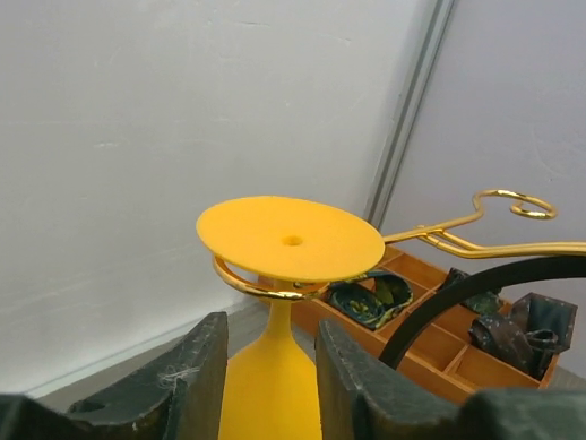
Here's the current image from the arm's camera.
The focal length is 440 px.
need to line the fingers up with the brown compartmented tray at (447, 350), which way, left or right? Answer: Right
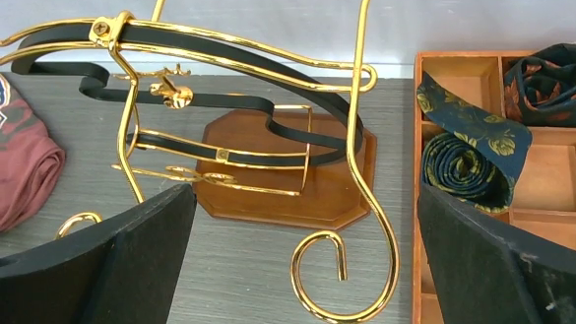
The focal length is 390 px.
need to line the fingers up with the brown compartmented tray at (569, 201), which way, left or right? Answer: Right
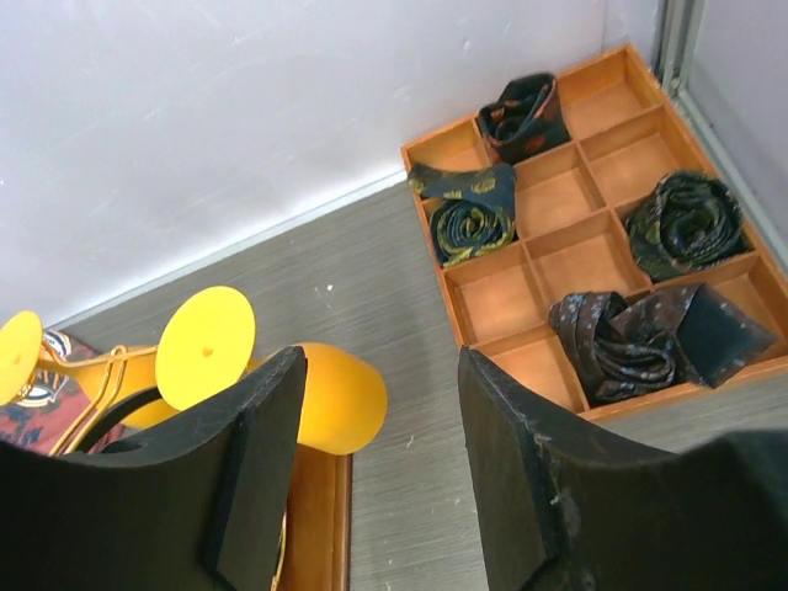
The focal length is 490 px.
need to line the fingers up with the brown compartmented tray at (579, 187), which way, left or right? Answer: Right
